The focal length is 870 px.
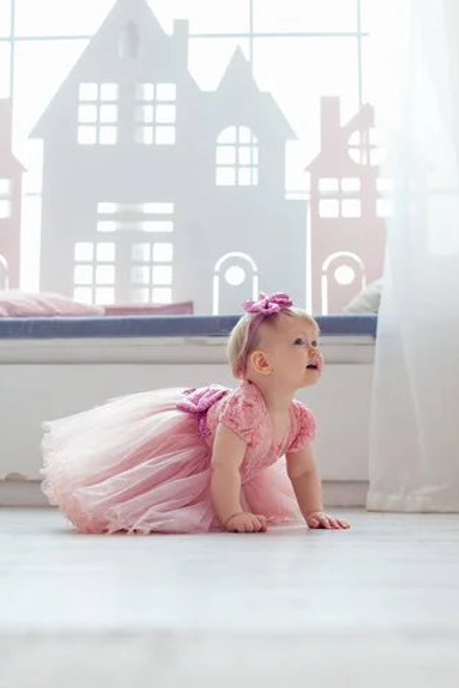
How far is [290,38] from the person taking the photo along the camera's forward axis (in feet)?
10.9

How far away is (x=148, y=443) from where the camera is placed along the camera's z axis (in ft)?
4.81

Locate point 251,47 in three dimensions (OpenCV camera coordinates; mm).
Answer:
(84, -1138, 3330)

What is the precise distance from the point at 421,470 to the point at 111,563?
1.08m

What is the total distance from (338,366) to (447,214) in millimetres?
421

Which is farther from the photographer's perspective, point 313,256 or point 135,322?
point 313,256

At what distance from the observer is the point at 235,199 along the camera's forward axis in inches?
129

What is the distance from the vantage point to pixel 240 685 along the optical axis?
1.39ft

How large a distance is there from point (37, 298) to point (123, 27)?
1.32 meters

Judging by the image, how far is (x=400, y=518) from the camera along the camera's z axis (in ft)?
5.34

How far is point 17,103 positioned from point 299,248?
1.21 metres

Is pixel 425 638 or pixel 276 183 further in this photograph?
pixel 276 183

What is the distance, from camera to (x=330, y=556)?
0.94 metres

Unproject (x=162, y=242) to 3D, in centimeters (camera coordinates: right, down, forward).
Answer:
(-25, -38, 326)

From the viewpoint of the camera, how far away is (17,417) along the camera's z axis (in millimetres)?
2080

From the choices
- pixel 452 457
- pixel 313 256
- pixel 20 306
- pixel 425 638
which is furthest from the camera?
pixel 313 256

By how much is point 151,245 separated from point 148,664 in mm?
2872

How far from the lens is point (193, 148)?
3319 mm

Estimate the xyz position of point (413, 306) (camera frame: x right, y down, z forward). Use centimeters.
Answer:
(40, -8, 188)

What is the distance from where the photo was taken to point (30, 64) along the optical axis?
3.36 m

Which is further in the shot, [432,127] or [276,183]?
[276,183]

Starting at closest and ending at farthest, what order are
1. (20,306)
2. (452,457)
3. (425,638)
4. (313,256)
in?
(425,638)
(452,457)
(20,306)
(313,256)

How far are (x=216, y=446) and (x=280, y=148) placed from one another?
6.93 ft
